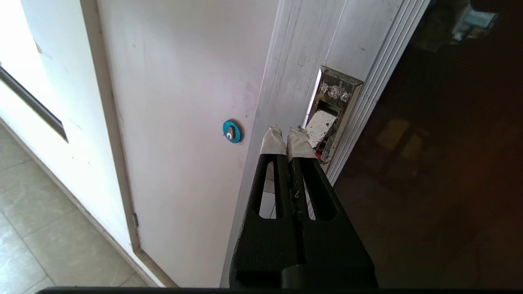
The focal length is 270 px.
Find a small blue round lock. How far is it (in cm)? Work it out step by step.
Pixel: (233, 134)
Opposite edges: (229, 119), (234, 143)
Size in the image = sqrt((234 - 229)^2 + (143 - 119)^2) = 25 px
True size ≈ 5.2 cm
Distance = focal length * true size / size in the image = 270 * 5.2 / 25 = 56.2 cm
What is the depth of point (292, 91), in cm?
20.2
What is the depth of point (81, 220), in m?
1.42
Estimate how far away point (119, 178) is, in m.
1.02
